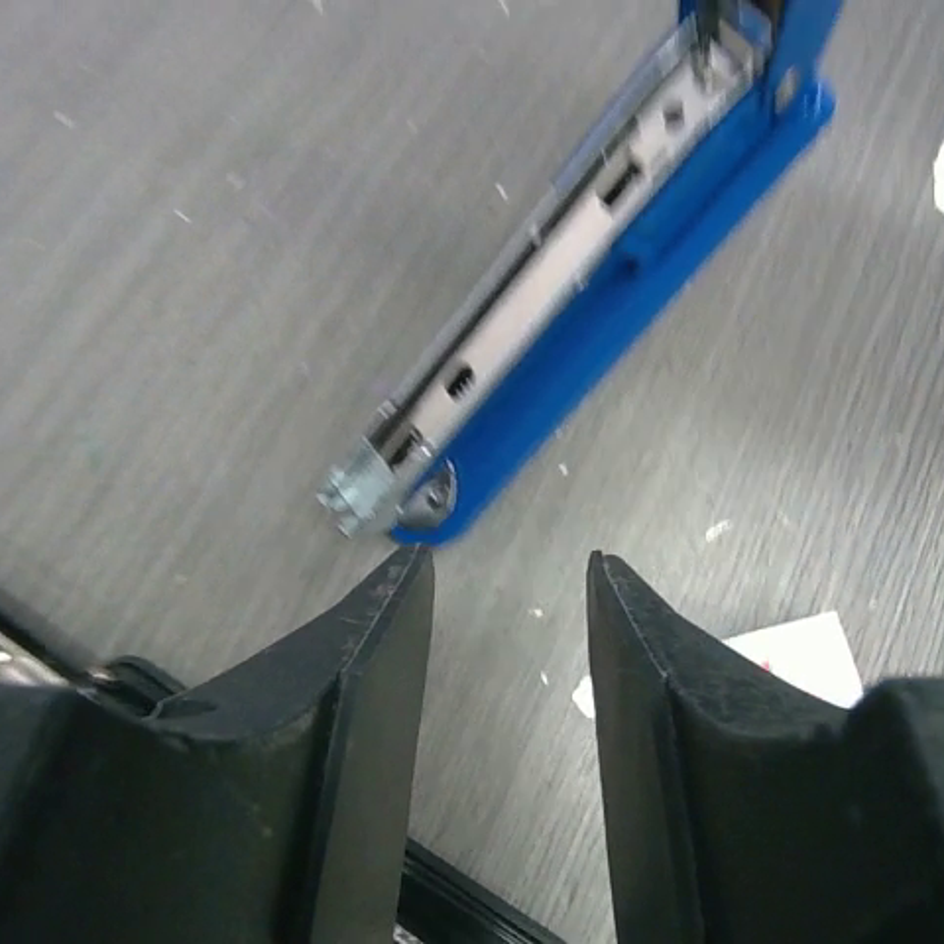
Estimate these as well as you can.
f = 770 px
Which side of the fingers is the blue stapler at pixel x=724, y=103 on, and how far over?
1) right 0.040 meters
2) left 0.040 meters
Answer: 1
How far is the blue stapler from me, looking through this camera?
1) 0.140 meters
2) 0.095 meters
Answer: 1
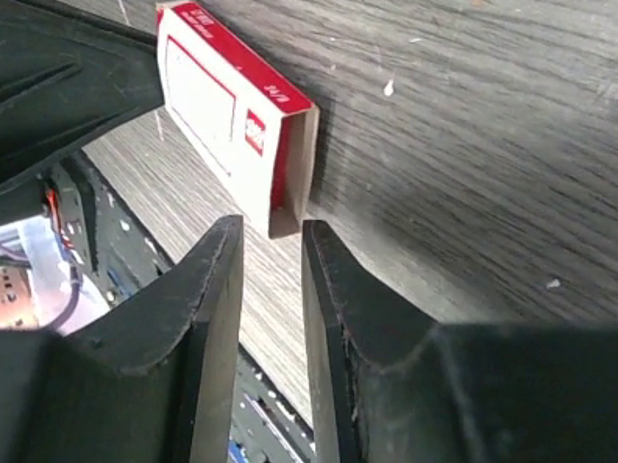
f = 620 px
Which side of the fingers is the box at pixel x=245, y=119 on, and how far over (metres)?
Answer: Left 0.006 meters.
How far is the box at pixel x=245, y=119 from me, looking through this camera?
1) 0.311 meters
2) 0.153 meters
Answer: 2
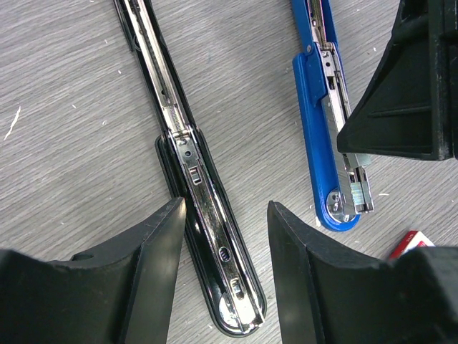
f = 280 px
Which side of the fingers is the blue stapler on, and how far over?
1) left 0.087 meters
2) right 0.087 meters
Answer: 2
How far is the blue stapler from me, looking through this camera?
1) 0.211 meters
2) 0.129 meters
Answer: 1
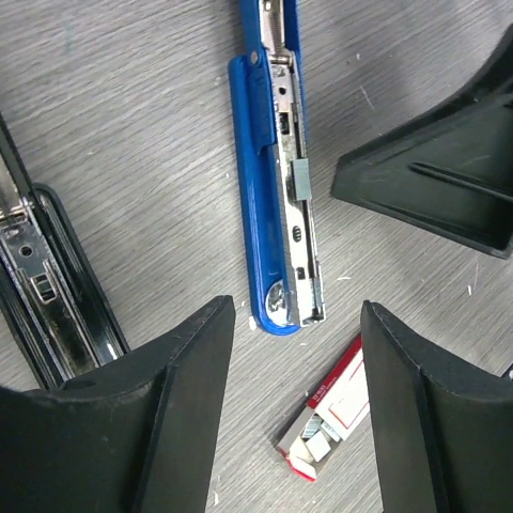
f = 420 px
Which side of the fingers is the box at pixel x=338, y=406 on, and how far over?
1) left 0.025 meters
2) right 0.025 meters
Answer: 2
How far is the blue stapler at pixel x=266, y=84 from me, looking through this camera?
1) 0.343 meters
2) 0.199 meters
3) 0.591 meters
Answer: 2
